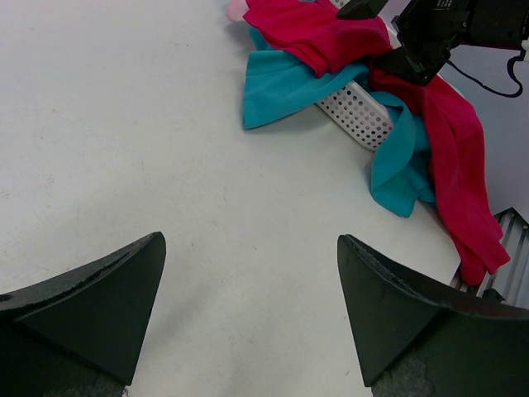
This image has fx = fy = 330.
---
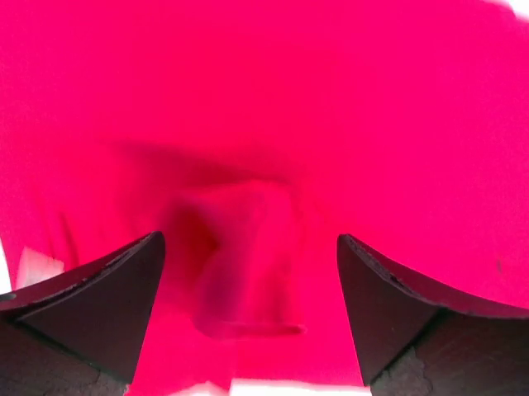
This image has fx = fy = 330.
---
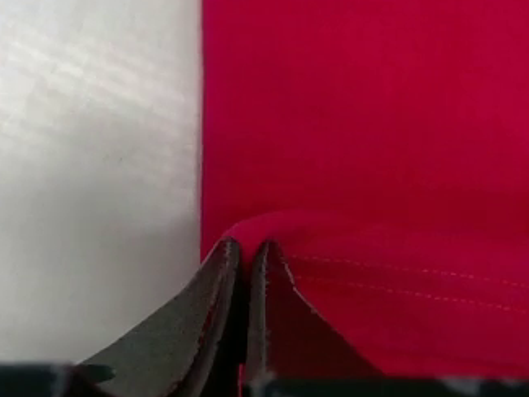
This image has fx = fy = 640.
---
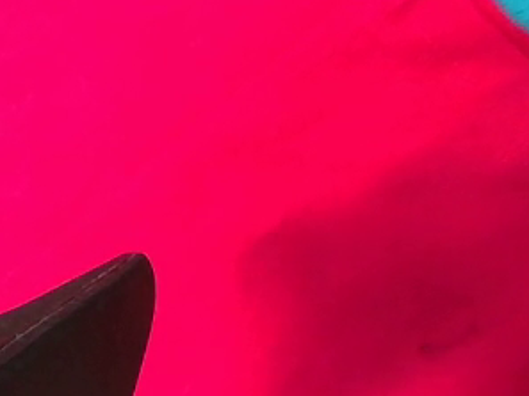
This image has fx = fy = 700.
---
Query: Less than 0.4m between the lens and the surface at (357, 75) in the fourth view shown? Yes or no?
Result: Yes
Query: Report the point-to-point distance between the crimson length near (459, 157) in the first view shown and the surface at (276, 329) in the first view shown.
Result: Best guess: 0.372m.
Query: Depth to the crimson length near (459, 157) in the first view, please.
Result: 0.482m.
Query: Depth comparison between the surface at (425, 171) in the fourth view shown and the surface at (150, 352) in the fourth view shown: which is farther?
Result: Probably the surface at (150, 352) in the fourth view shown.
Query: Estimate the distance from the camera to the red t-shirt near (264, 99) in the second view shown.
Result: Around 0.174m.
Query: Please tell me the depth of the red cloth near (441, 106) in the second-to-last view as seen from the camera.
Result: It's roughly 0.189m from the lens.
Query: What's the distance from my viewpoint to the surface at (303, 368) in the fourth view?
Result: Looks like 0.189m.
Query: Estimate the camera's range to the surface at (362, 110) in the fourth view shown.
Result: It's 0.185m away.
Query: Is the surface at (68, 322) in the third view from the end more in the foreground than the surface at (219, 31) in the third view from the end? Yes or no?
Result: Yes
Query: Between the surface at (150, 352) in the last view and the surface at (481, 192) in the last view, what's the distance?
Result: About 0.103m, straight-line.
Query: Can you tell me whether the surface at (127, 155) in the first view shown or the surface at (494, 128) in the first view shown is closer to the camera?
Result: The surface at (127, 155) in the first view shown is the nearer one.
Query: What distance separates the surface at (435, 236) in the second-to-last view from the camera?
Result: Maybe 0.180m.
